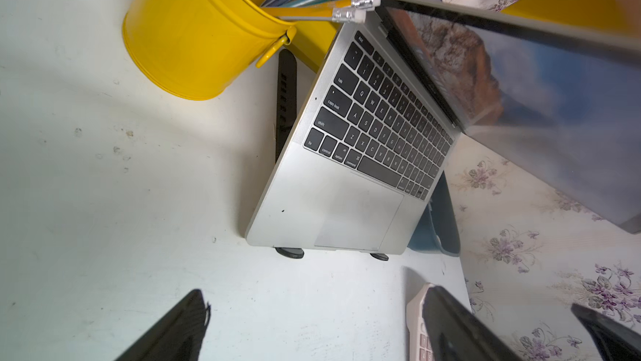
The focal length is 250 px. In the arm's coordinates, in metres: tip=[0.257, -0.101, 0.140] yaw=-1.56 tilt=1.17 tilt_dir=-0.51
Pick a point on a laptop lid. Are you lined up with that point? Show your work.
Laptop lid: pixel (562, 95)
Going straight down, the gripper lands at: (176, 295)
Gap right in the picture ~ 0.078 m
Gap up in the picture ~ 0.087 m
Picture right, in the arm's axes = (cos(yaw), sin(yaw)) = (cos(-1.56), sin(-1.56)) = (0.011, -1.000)
Picture up, in the arm's axes = (-sin(yaw), cos(yaw)) = (1.000, 0.011)
Move = gap right * picture right + gap up * picture up = 0.078 * (0.011, -1.000) + 0.087 * (1.000, 0.011) = (0.088, -0.077) m
New position = tip + move = (0.257, -0.101) + (0.088, -0.077) = (0.345, -0.178) m
Length of the move = sqrt(0.088**2 + (-0.077)**2) = 0.117 m
Lined up (within 0.02 m)? 0.117 >= 0.02, so no
